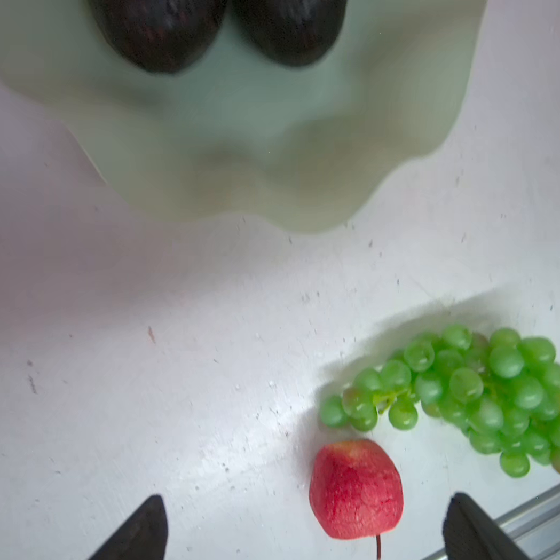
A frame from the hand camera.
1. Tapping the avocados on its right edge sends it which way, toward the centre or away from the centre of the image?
Away from the centre
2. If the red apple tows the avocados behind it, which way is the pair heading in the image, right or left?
Right
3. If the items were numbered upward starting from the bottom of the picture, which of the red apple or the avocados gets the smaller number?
The red apple
